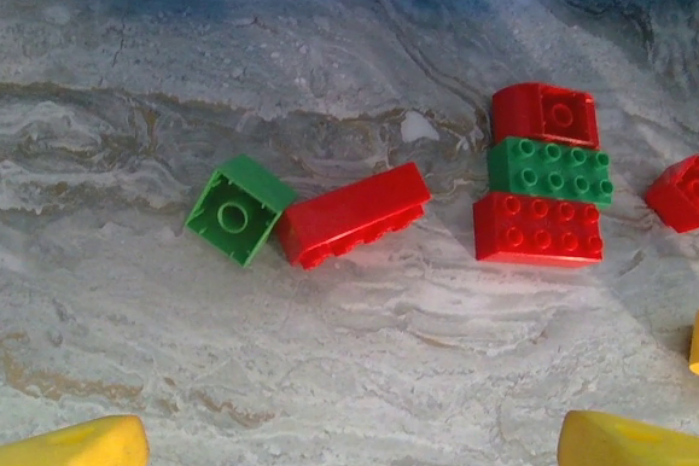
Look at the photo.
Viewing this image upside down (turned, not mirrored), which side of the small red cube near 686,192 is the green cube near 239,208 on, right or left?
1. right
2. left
1.
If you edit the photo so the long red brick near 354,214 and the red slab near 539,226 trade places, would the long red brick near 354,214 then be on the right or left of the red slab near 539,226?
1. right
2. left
1.
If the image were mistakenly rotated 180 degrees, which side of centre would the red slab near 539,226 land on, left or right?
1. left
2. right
1.
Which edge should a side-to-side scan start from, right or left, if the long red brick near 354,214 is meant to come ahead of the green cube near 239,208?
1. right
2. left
1.
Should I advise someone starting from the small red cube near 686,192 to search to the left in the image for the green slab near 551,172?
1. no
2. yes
2.
